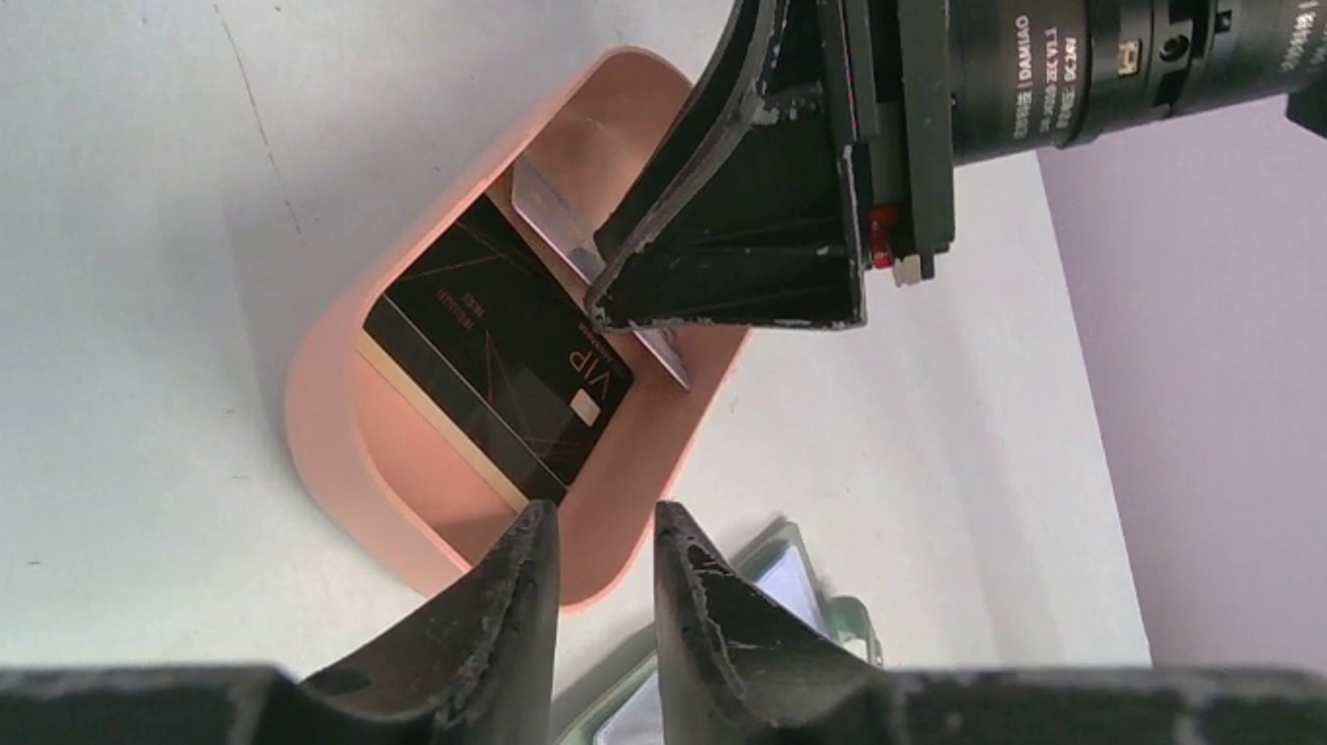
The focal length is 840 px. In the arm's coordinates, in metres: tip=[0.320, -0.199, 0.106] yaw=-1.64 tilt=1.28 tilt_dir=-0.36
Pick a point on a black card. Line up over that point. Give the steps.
Black card: pixel (497, 347)
Where the gripper would land: (402, 555)
Error right in the picture ≈ 0.039 m
Error up in the picture ≈ 0.068 m
Picture right, in the arm's axes = (cos(yaw), sin(yaw)) = (cos(-1.64), sin(-1.64)) = (-0.069, -0.998)
Picture up, in the arm's axes = (-sin(yaw), cos(yaw)) = (0.998, -0.069)
Move = error right * picture right + error up * picture up = 0.039 * (-0.069, -0.998) + 0.068 * (0.998, -0.069) = (0.065, -0.044) m
Target = tip + move = (0.320, -0.199) + (0.065, -0.044) = (0.385, -0.243) m
Distance to move = sqrt(0.065^2 + (-0.044)^2) = 0.078 m
Lined up before moving (within 0.02 m)? 0.078 >= 0.02, so no
